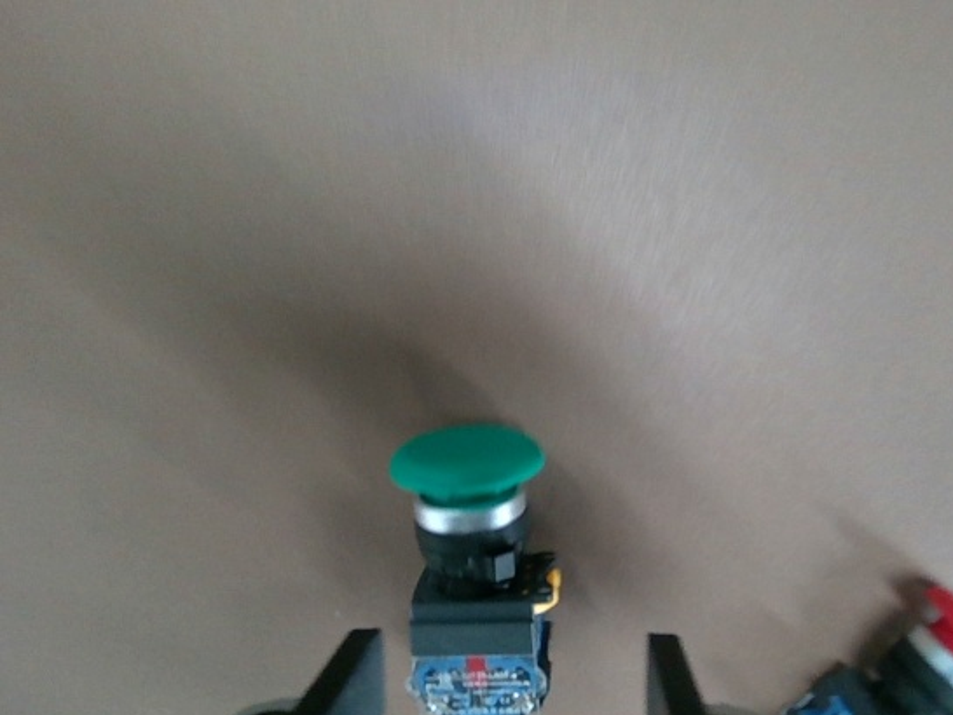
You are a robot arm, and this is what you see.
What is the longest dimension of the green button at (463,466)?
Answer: 0.038 meters
